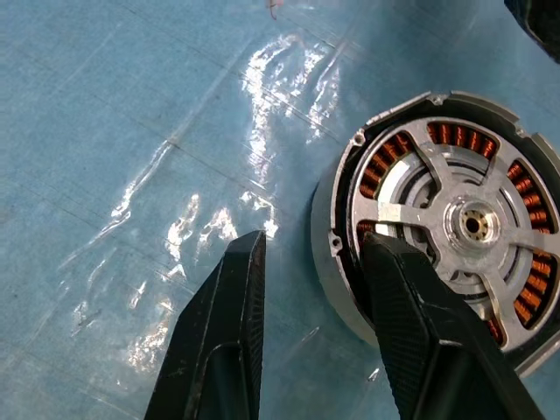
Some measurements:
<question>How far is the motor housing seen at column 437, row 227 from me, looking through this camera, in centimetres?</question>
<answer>Around 10.3 cm.</answer>
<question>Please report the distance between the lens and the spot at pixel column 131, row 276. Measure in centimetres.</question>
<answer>12.7 cm or so.</answer>
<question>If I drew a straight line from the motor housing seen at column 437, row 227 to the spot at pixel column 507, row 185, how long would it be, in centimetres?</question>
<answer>Estimated: 3.7 cm.</answer>
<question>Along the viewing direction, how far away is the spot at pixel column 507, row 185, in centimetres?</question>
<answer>Its depth is about 11.7 cm.</answer>
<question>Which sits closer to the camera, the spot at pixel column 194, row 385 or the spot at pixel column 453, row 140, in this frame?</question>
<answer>The spot at pixel column 194, row 385 is closer.</answer>
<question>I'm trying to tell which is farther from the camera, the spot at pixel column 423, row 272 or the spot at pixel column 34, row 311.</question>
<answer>The spot at pixel column 34, row 311.</answer>
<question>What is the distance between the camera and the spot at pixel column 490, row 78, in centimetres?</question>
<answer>17.7 cm from the camera.</answer>
